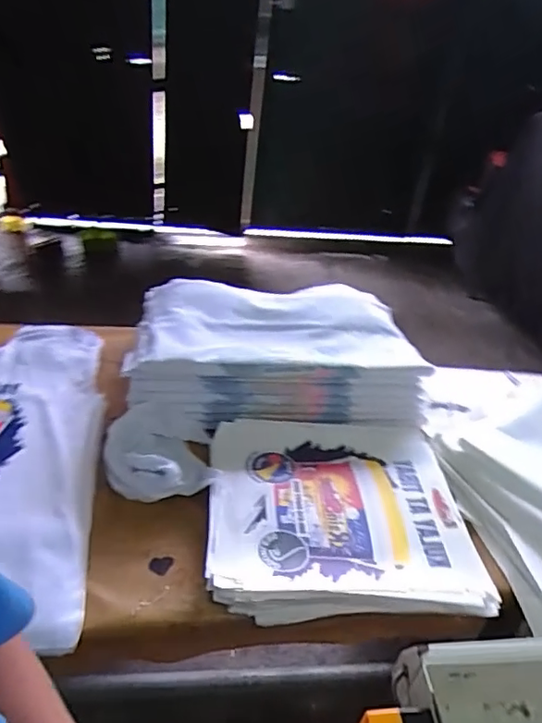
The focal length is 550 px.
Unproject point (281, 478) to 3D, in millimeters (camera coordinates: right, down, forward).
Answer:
(18, 194, 908)

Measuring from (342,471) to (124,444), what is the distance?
373 mm

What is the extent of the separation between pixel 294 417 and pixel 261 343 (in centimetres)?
16.1

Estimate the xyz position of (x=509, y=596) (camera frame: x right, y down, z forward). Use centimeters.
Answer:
(36.4, 36.0, 83.5)

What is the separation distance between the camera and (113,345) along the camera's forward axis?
1.245m

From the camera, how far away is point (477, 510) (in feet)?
3.053

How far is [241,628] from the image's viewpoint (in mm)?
758

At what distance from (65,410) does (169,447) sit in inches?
8.35

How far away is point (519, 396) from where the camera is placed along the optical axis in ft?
4.040

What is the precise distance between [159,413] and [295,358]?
10.80 inches

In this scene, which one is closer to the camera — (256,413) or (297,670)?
(256,413)

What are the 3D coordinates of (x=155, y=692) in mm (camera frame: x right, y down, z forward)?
(-282, 808, 1336)

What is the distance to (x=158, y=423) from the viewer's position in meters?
1.016

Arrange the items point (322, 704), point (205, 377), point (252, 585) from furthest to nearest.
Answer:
point (322, 704)
point (205, 377)
point (252, 585)

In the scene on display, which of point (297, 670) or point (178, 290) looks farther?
point (297, 670)

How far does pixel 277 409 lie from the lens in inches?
41.30

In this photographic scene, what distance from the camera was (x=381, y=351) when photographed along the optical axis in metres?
1.071

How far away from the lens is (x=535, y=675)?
0.628 meters

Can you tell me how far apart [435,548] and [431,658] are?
0.281 m

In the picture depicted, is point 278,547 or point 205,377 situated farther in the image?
point 205,377

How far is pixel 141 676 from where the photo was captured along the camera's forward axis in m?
1.334

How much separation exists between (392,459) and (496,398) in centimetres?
42.1

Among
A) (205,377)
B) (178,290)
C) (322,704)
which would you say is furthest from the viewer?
(322,704)
